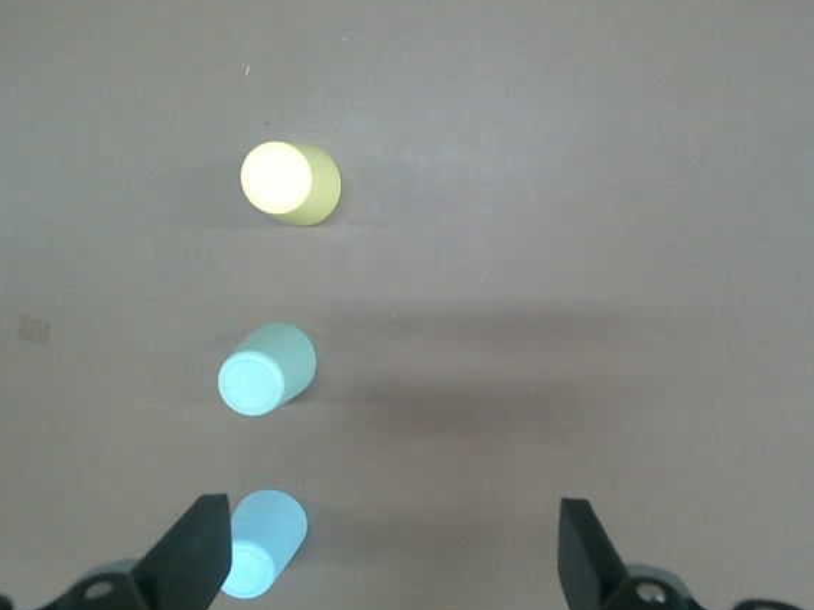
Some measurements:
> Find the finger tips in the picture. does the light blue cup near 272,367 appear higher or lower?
higher
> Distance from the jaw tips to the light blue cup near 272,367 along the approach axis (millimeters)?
301
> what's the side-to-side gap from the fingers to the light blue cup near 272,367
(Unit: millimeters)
125 left
